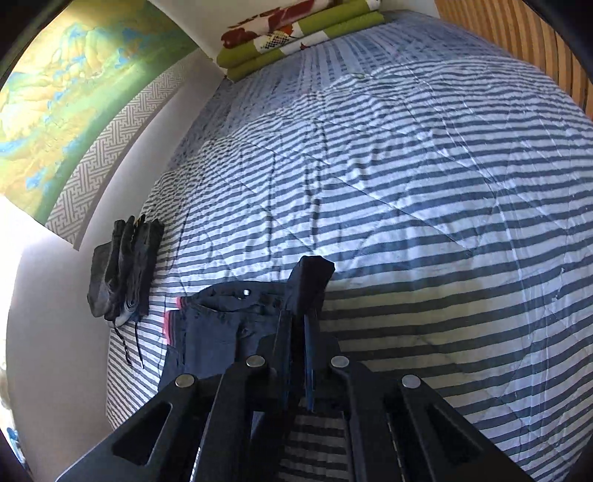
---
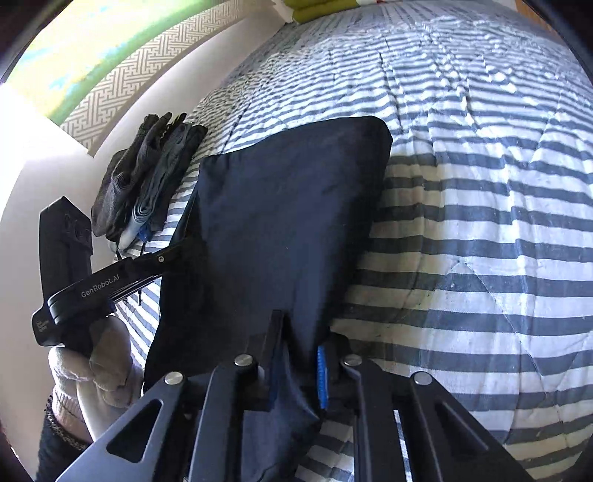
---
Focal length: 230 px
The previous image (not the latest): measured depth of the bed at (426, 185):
23.3cm.
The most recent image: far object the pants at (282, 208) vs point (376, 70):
Point (376, 70).
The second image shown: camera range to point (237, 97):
43.0cm.
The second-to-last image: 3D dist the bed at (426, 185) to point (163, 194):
75.6cm.
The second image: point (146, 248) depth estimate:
34.8cm.
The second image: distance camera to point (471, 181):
11.3cm.
